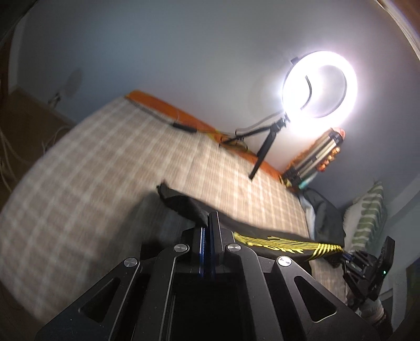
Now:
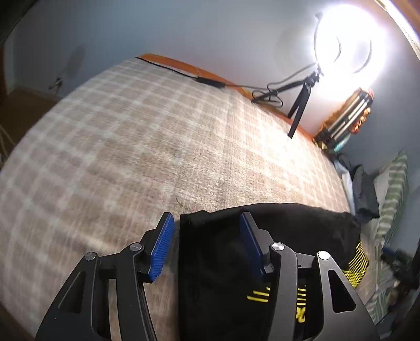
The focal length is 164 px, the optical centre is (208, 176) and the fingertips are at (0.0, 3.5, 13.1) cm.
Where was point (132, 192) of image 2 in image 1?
[114, 223]
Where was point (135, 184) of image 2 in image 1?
[115, 219]
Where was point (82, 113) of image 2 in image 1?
[79, 157]
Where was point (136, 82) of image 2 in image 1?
[121, 129]
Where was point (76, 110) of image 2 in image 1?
[74, 153]
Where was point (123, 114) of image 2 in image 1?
[109, 163]
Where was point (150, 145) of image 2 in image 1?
[126, 191]
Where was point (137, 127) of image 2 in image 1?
[118, 176]
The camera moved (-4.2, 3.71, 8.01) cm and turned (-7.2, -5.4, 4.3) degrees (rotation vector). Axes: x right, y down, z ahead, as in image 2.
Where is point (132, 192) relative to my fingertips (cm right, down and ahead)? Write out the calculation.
Same point in image 1: (114, 223)
Lens distortion: too large to triangulate
Estimated depth ≈ 13.8 cm
Right of the camera ≈ -6.9 cm
Down from the camera ≈ 1.4 cm
Offset = (right, down, depth) - fingertips = (-6.9, 1.4, 13.8) - (0.0, 3.5, 13.1) = (-6.9, -2.1, 0.7) cm
Is that point where the fingertips would close? no
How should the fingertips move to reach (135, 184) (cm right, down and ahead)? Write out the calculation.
Same point in image 1: (115, 219)
Lens distortion: too large to triangulate
Estimated depth ≈ 14.3 cm
Right of the camera ≈ -6.9 cm
Down from the camera ≈ 0.8 cm
Offset = (right, down, depth) - fingertips = (-6.9, 0.8, 14.3) - (0.0, 3.5, 13.1) = (-6.9, -2.7, 1.2) cm
Is that point where the fingertips would close? no
